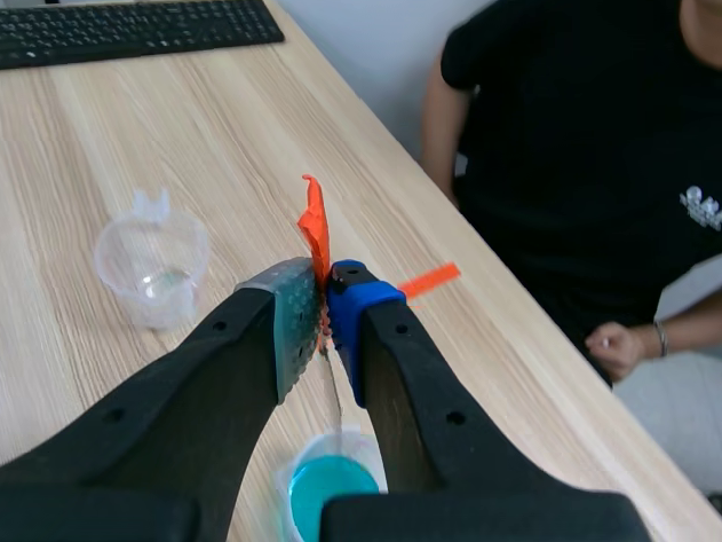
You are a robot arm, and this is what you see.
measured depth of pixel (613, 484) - 45 cm
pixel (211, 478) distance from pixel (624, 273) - 67 cm
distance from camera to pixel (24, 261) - 45 cm
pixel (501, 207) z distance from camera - 69 cm
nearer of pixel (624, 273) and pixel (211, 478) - Pixel (211, 478)
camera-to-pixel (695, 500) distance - 46 cm
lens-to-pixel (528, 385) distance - 49 cm
